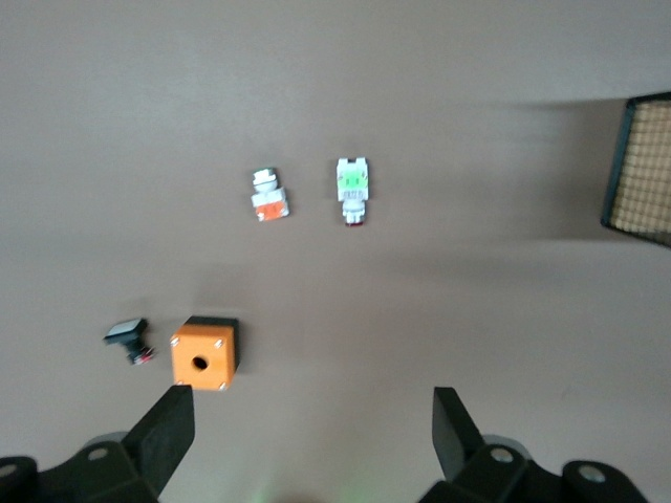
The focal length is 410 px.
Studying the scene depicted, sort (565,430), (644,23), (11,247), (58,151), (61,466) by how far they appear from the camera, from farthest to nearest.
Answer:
(565,430)
(11,247)
(58,151)
(644,23)
(61,466)

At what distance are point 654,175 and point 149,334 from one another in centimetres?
67.9

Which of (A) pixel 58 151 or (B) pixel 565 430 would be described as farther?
(B) pixel 565 430

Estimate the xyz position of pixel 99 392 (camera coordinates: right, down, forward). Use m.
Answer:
(-0.370, 0.211, 0.621)

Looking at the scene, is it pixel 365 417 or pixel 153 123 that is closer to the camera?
pixel 153 123

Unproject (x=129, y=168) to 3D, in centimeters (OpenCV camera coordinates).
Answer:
(-27.2, -11.4, 52.5)

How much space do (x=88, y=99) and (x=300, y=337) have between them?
41.4 centimetres

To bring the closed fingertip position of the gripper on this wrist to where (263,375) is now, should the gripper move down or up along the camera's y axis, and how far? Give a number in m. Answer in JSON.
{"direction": "down", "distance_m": 0.116}

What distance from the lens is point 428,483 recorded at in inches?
25.67

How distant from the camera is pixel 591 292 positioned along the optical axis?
1.820ft

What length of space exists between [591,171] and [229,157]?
46.1cm

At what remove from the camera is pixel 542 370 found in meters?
0.590

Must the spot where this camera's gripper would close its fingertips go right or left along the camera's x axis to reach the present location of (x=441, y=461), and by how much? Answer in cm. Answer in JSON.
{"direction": "right", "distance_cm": 4.5}

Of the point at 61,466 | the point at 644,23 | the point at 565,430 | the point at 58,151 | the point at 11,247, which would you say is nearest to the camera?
the point at 61,466

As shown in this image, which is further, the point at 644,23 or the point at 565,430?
the point at 565,430

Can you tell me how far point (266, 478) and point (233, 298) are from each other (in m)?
0.317

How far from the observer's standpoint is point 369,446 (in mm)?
635

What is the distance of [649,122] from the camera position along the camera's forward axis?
462 millimetres

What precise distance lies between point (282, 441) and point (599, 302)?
510 mm

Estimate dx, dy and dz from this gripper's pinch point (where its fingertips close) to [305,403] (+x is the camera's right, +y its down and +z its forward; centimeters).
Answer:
(-4.0, 16.3, 45.2)

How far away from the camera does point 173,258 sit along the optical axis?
21.95 inches

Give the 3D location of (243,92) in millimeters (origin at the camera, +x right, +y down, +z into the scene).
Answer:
(-117, -200, 496)

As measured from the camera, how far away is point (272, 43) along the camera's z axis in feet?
1.574

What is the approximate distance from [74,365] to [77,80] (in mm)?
406

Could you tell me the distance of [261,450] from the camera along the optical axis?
0.643 meters

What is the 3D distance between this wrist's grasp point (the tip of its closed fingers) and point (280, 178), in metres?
0.400

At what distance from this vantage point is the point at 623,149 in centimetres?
49.9
